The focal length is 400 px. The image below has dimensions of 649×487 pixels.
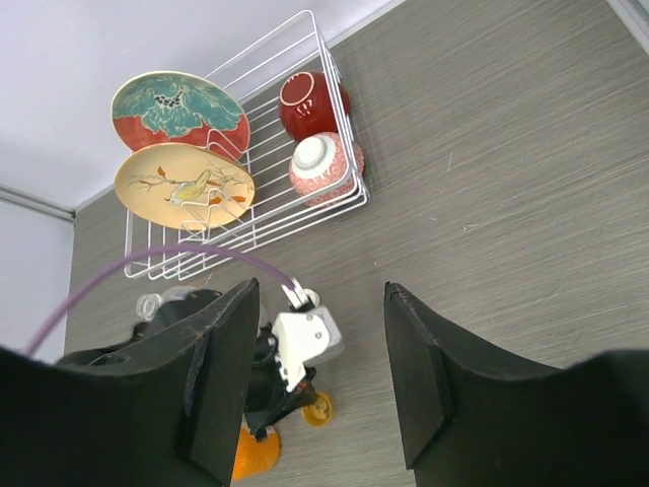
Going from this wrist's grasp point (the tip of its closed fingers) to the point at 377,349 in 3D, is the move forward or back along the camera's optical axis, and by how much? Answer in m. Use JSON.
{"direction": "forward", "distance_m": 0.350}

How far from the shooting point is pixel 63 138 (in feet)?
2.679

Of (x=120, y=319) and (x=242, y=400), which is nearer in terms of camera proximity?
(x=242, y=400)

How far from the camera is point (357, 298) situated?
1.749 feet

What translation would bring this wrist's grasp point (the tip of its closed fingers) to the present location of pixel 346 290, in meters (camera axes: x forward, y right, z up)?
(0.395, 0.031, -0.047)

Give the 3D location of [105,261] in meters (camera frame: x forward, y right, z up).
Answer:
(0.854, -0.477, -0.039)

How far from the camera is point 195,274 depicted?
0.695 metres

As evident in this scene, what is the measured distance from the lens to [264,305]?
0.607 m

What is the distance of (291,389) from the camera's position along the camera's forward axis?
0.369m

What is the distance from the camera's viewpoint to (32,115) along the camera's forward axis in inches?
29.67

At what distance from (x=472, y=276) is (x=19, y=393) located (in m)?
0.475

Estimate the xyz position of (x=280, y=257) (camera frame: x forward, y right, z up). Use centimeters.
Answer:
(61.7, -7.1, -2.2)

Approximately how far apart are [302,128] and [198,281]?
31.8 cm

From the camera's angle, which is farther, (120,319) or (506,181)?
(120,319)

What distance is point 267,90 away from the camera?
0.744 m

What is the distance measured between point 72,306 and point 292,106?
2.185 ft

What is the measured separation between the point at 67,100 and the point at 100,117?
0.201ft

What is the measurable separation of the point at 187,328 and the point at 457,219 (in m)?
0.448

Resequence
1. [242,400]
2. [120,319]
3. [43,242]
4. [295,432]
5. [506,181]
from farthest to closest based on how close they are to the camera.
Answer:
[43,242] > [120,319] > [295,432] > [506,181] > [242,400]

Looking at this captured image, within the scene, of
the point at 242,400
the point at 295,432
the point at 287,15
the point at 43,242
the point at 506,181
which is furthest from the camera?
the point at 43,242

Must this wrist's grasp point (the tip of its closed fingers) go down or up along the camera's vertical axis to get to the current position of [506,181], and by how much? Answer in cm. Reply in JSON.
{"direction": "up", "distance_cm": 9.3}

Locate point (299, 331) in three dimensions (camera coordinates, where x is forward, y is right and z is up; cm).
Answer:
(36.5, -2.4, -8.1)

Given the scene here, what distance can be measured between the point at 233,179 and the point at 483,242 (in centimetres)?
36.9

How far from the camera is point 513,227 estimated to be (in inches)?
18.11

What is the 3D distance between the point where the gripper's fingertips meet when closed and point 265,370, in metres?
0.252

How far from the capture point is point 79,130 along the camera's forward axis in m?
0.805

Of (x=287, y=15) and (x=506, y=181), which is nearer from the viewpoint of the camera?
(x=506, y=181)
